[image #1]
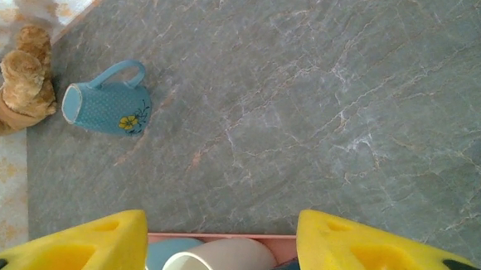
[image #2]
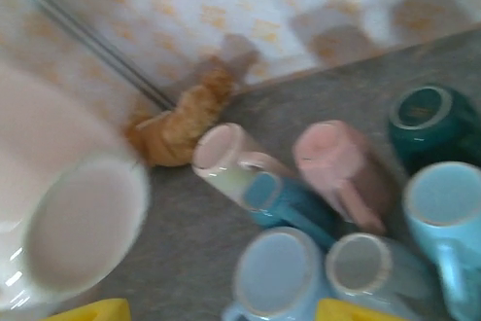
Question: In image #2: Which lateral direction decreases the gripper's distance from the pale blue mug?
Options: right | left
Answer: right

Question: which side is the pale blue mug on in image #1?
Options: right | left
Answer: left

